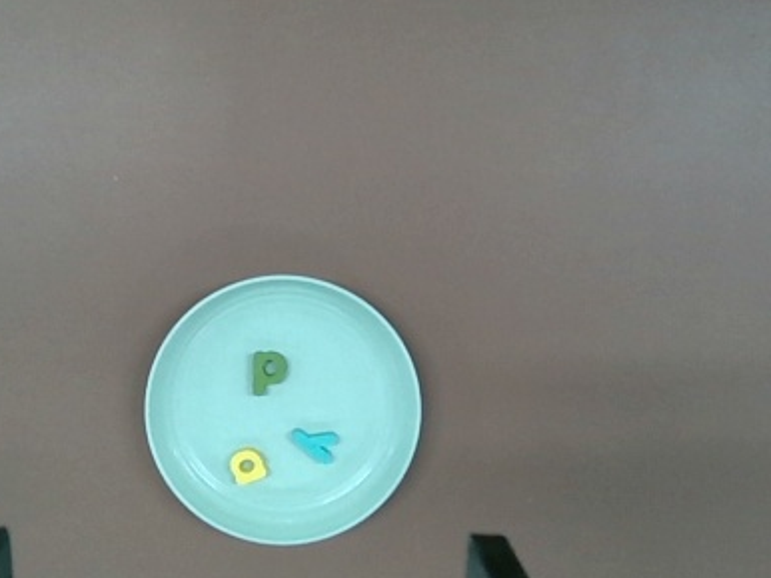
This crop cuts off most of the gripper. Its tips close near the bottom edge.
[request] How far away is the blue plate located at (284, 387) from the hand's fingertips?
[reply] around 41.0 centimeters
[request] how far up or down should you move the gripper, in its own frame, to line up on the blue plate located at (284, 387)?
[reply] 7.4 centimeters down
